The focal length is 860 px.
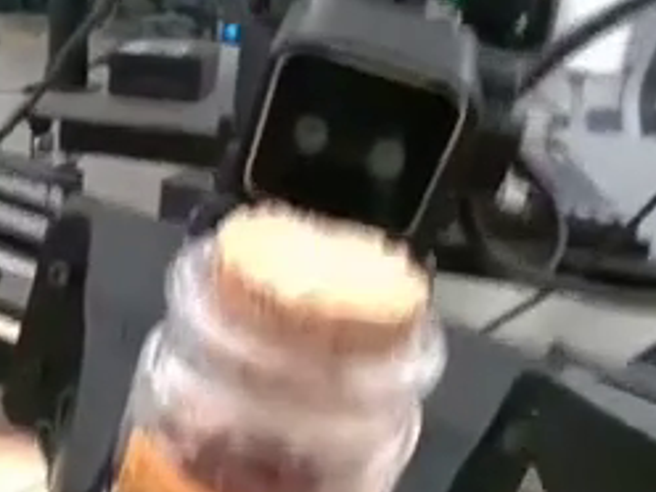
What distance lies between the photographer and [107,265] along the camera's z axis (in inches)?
6.54

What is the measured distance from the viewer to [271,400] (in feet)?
0.327

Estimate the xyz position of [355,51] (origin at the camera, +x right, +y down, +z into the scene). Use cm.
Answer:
(0.5, -4.2, 18.9)

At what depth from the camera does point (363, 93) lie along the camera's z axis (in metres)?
0.196

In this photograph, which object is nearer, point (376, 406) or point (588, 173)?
point (376, 406)

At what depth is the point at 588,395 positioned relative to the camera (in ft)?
0.340

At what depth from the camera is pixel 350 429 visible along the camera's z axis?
102 mm

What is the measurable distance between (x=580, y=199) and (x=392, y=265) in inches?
32.18

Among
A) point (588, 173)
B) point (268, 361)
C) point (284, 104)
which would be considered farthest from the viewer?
point (588, 173)

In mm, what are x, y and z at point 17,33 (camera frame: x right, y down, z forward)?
(-2119, -1466, 5581)

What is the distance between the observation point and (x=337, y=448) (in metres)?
0.102

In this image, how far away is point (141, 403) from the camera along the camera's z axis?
10.9 centimetres

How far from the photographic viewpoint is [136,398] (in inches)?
4.40

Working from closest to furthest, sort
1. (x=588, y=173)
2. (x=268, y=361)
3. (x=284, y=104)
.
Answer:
(x=268, y=361) → (x=284, y=104) → (x=588, y=173)

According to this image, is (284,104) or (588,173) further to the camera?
(588,173)

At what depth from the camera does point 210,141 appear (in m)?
0.880

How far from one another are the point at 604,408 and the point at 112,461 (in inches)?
2.71

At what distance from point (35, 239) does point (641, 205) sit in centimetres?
82.2

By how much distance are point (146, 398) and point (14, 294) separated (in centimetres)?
9.3

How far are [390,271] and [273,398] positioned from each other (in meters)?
0.023

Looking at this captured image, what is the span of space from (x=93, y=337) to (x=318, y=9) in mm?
90

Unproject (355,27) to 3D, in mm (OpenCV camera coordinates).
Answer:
(5, -47, 192)
